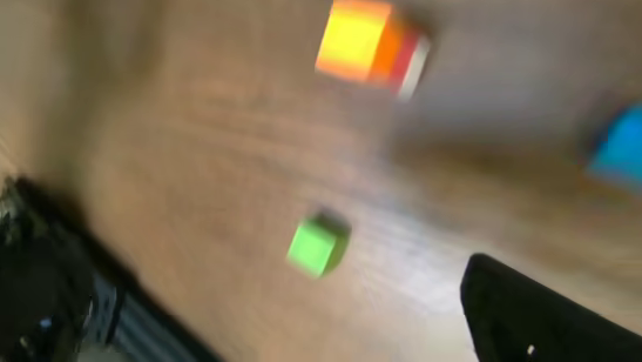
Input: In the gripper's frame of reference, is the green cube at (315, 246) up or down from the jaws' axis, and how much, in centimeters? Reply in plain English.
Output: The up/down offset of the green cube at (315, 246) from the tool axis, in the gripper's own frame, is 8.4 centimeters down.
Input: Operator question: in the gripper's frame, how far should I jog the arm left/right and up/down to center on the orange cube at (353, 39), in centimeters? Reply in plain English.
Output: To line the gripper up with the orange cube at (353, 39) in its own frame, it should move 3.2 centimeters right and 3.9 centimeters up.
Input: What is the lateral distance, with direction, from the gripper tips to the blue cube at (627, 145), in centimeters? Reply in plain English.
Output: The left-right offset of the blue cube at (627, 145) with respect to the end effector is 14.0 centimeters right.
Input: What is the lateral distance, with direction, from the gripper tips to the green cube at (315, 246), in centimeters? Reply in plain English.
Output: The left-right offset of the green cube at (315, 246) with respect to the end effector is 2.2 centimeters right.
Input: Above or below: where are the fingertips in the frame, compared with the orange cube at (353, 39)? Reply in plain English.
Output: The fingertips appear below the orange cube at (353, 39) in the frame.
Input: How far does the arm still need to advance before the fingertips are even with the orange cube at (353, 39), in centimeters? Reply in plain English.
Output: The axial distance from the jaws to the orange cube at (353, 39) is 9.9 centimeters.
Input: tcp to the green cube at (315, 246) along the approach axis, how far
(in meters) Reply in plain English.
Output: Ignoring sideways offset, the green cube at (315, 246) is ahead of the fingertips along the tool axis by 0.105 meters.
